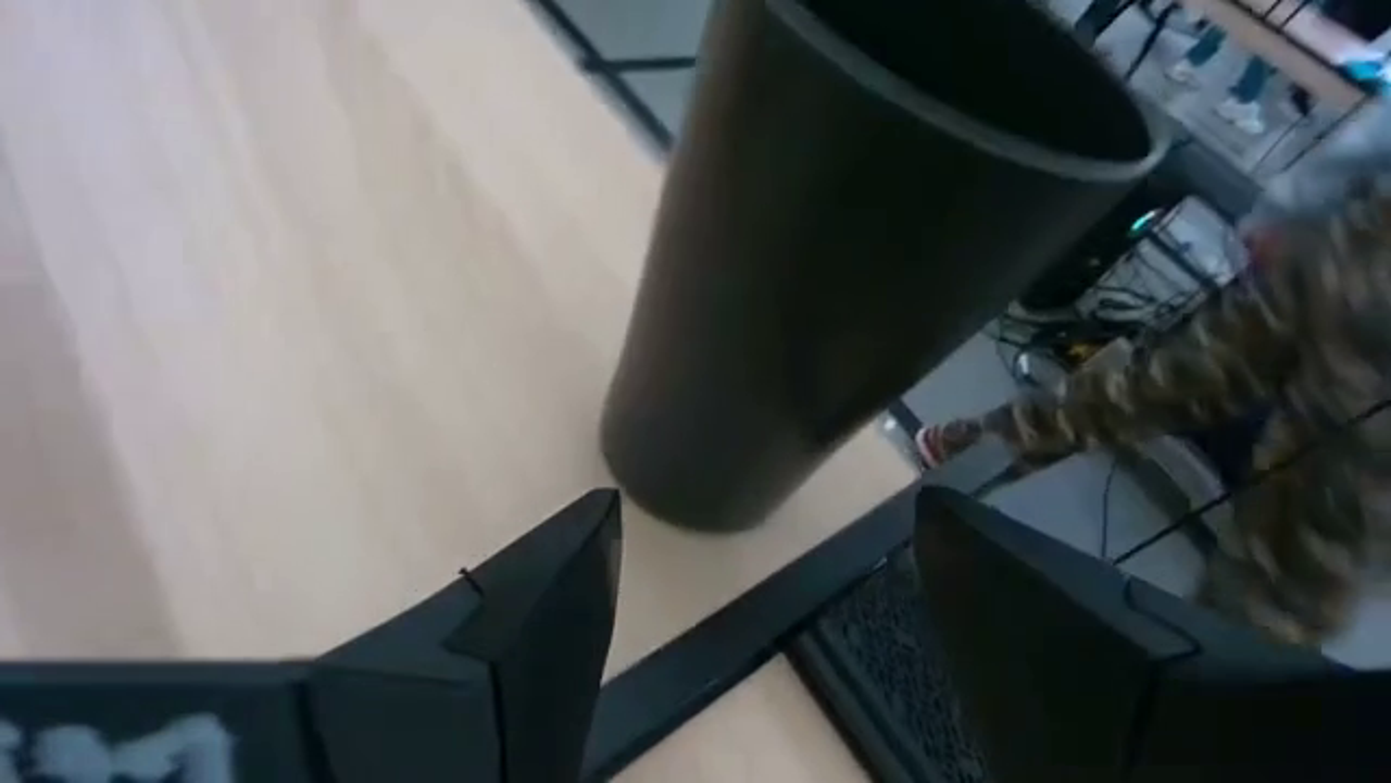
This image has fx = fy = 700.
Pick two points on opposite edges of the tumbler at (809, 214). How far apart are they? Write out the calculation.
Actual span ≈ 6.6 cm
Endpoints: (693, 85), (940, 360)
Span in the image = √((940 - 693)² + (360 - 85)²) = 370 px
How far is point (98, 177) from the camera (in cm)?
19.4
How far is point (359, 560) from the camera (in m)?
0.157
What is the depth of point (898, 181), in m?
0.098
